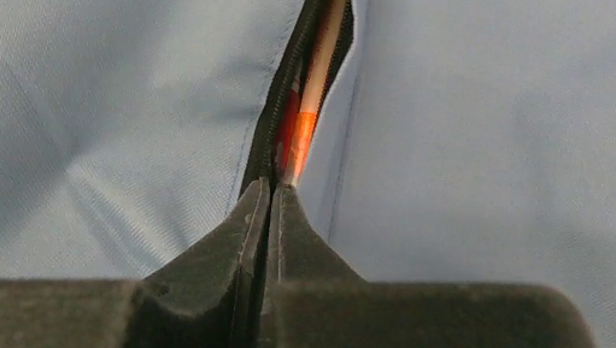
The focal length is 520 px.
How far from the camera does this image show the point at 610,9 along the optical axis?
221 millimetres

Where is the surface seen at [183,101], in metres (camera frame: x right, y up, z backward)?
(-0.046, 0.027, -0.189)

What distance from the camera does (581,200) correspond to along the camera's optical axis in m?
0.215

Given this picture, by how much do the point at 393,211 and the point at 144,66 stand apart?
11.4cm

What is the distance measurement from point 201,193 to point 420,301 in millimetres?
160

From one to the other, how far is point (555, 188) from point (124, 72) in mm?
176

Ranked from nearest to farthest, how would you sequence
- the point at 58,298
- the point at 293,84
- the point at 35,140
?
1. the point at 58,298
2. the point at 35,140
3. the point at 293,84

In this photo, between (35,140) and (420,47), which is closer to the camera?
(35,140)

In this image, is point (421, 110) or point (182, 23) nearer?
point (182, 23)

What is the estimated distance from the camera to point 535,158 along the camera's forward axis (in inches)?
8.70

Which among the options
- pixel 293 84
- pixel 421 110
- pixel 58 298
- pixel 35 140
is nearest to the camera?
pixel 58 298

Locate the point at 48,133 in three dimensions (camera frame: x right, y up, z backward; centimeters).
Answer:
(-9.0, 1.4, -17.7)

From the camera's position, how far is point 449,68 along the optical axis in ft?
0.736

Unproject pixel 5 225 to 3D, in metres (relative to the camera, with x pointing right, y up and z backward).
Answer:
(-0.103, -0.017, -0.176)

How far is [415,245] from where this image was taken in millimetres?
218

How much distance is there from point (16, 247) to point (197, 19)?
102mm

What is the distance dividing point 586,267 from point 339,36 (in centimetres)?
13.5

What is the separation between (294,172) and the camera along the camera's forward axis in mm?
197

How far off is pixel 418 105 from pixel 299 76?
0.185 feet

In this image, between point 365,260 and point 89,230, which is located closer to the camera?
point 89,230

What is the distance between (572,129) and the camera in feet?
0.712

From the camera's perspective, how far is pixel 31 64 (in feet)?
0.564

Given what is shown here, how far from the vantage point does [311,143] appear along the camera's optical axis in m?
0.199
